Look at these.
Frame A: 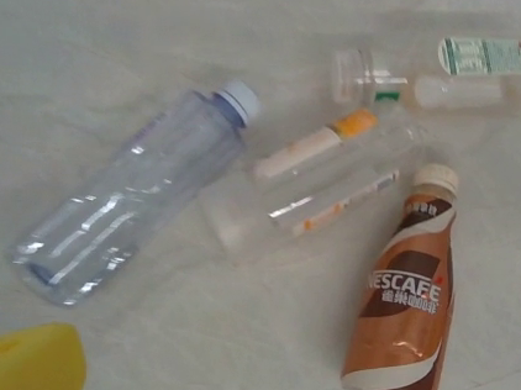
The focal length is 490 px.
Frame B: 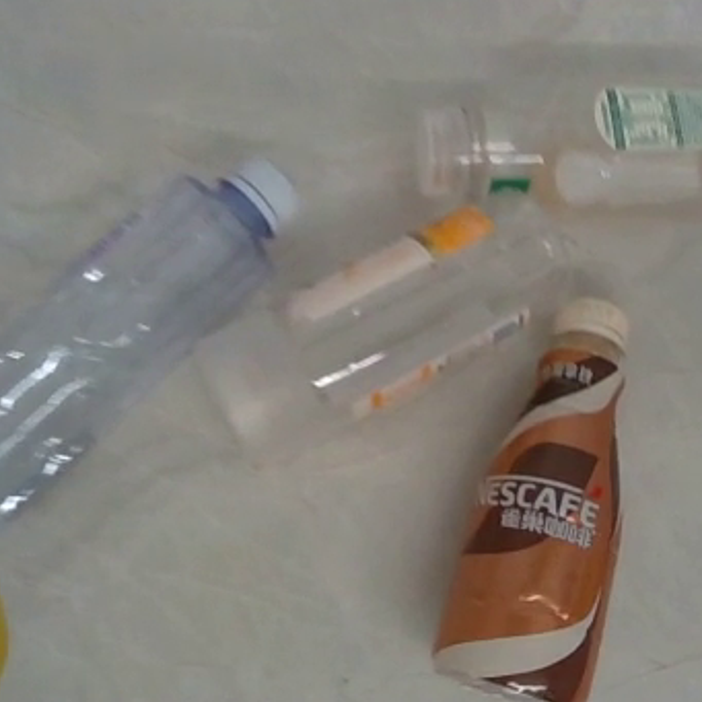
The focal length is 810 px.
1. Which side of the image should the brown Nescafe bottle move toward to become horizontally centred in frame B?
left
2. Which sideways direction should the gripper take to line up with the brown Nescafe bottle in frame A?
right
